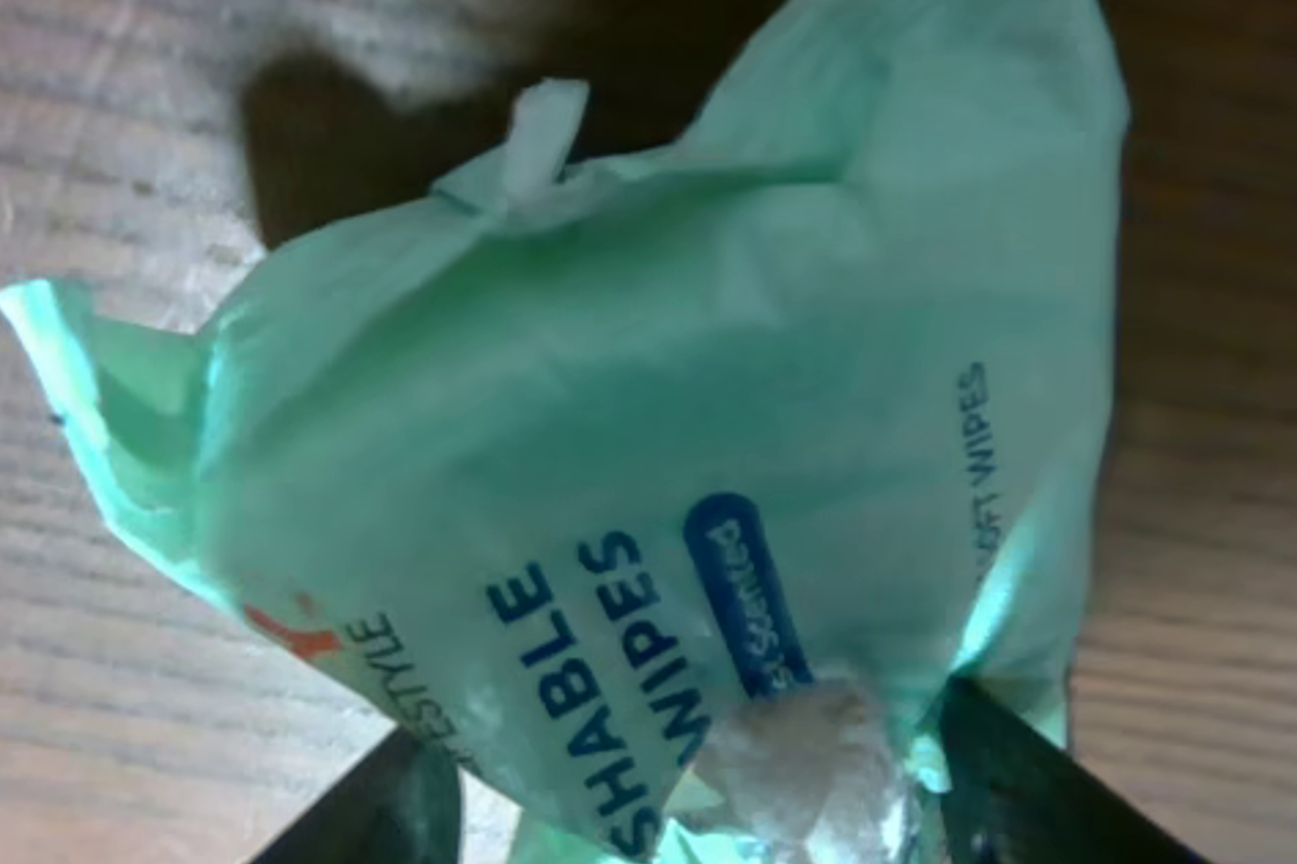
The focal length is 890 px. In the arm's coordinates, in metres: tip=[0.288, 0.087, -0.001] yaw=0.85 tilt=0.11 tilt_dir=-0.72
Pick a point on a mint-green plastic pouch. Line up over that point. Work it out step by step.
Mint-green plastic pouch: at (612, 445)
Where the gripper would land: (672, 772)
Error right in the image ≈ -0.005 m
Error up in the image ≈ 0.044 m
Image right, in the arm's axes = (cos(yaw), sin(yaw)) = (cos(0.85), sin(0.85)) = (0.660, 0.751)
Image up, in the arm's axes = (-sin(yaw), cos(yaw)) = (-0.751, 0.660)
Move = error right × image right + error up × image up = -0.005 × (0.660, 0.751) + 0.044 × (-0.751, 0.660) = (-0.036, 0.025) m
Goal = tip + move = (0.288, 0.087) + (-0.036, 0.025) = (0.252, 0.112) m
Distance to move = √((-0.036)² + 0.025²) = 0.044 m
Lined up before moving (within 0.02 m)? 0.044 ≥ 0.02, so no
